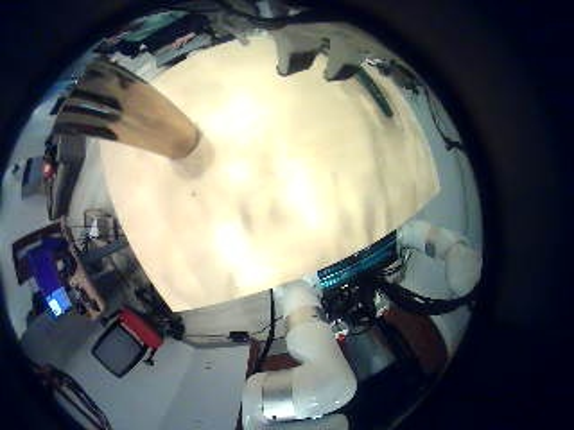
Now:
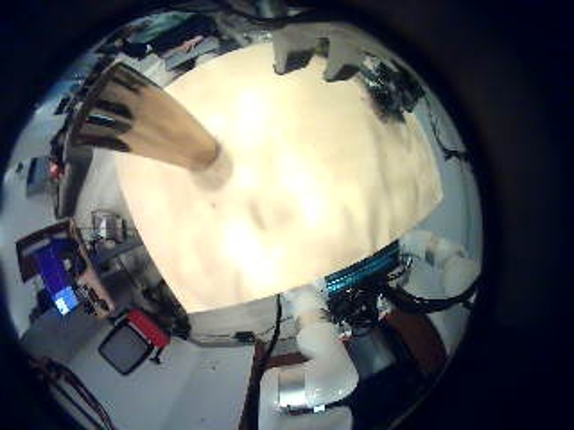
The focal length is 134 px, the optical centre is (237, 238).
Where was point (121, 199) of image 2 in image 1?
[109, 196]
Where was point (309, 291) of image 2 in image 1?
[300, 287]
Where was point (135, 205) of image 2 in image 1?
[120, 199]
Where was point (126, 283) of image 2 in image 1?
[118, 284]
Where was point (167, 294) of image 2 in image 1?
[160, 294]
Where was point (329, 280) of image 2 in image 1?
[322, 275]
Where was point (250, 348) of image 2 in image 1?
[245, 348]
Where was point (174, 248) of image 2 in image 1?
[158, 242]
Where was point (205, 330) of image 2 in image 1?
[199, 330]
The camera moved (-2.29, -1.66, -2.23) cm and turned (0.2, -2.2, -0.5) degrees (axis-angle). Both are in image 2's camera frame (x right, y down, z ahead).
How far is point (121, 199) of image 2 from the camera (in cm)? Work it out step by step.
Same point in image 1: (109, 196)
Lens distortion: too large to triangulate
Depth by eye ≈ 128.9 cm
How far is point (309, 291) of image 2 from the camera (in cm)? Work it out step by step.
Same point in image 1: (300, 287)
Lens distortion: too large to triangulate
Depth by eye ≈ 33.6 cm
